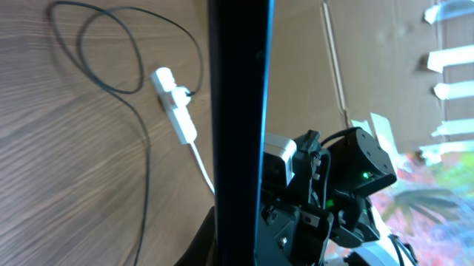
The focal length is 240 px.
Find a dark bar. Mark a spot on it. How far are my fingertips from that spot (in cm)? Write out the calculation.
Where the fingertips would meet: pixel (235, 218), depth ≈ 9.5 cm
Dark bar: pixel (239, 18), depth ≈ 4.3 cm
Forward = object depth - fingertip depth = 4.3 - 9.5 = -5.2 cm
Right of the fingertips ≈ 0.1 cm
Down from the fingertips ≈ -5.4 cm
Distance = sqrt(forward^2 + right^2 + down^2) = sqrt((-5.2)^2 + 0.1^2 + (-5.4)^2) = 7.5 cm
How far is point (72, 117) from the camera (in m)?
0.393
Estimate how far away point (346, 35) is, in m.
0.805
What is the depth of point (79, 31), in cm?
43.7
